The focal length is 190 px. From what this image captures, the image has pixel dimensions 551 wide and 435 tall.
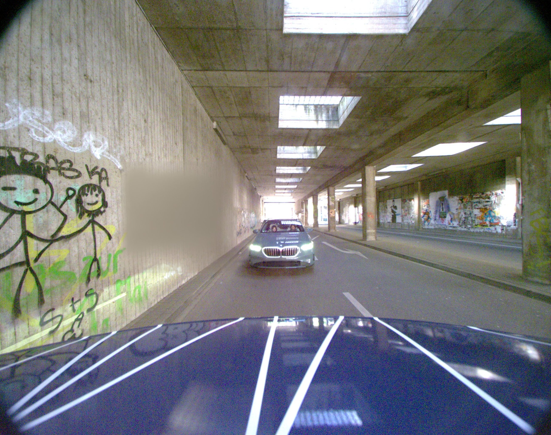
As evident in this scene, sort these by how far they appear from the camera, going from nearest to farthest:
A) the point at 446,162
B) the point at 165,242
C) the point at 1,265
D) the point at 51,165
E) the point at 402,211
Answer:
1. the point at 1,265
2. the point at 51,165
3. the point at 165,242
4. the point at 446,162
5. the point at 402,211

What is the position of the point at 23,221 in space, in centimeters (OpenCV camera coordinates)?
(-215, 1, 165)

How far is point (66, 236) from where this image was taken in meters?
1.97

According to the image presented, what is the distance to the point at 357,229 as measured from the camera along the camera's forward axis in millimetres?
23883

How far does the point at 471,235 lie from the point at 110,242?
18739mm

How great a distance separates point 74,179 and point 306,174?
45.1ft

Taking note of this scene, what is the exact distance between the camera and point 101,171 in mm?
2410

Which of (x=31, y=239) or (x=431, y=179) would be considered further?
(x=431, y=179)

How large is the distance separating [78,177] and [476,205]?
18720 millimetres

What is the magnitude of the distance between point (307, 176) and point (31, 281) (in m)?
15.1

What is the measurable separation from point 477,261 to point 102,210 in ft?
32.1

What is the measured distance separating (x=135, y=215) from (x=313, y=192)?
75.2 feet

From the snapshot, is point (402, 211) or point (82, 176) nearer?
point (82, 176)

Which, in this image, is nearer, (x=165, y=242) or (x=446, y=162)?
(x=165, y=242)

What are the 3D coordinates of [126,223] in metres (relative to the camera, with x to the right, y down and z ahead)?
(-2.17, 0.06, 2.79)

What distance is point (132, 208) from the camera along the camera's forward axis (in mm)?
2920

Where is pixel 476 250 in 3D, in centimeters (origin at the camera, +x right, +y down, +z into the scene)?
(867, 136, 838)

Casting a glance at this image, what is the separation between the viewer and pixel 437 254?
7.72 metres

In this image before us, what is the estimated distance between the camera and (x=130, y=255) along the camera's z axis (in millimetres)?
2847

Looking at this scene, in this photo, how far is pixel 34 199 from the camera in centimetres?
174

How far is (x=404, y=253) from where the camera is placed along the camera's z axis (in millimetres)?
7446

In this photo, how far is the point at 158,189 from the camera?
3550mm

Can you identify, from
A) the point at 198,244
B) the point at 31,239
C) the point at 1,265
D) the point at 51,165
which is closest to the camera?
the point at 1,265
